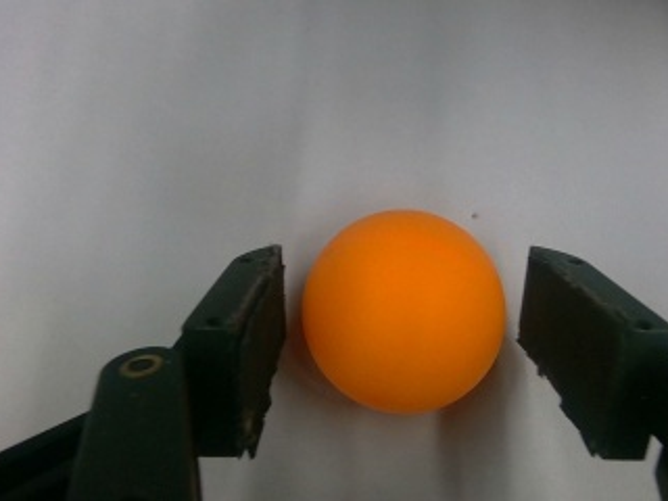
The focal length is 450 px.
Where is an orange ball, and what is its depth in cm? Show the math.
Location: (403, 291)
Opposite edges: (303, 312), (504, 312)
Apparent size = 504 - 303 = 201 px
True size ≈ 3.8 cm
Depth = focal length · true size / apparent size = 450 · 3.8 / 201 = 8.5 cm
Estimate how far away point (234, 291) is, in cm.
7.4
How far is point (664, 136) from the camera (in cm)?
13.0
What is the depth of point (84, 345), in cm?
11.0
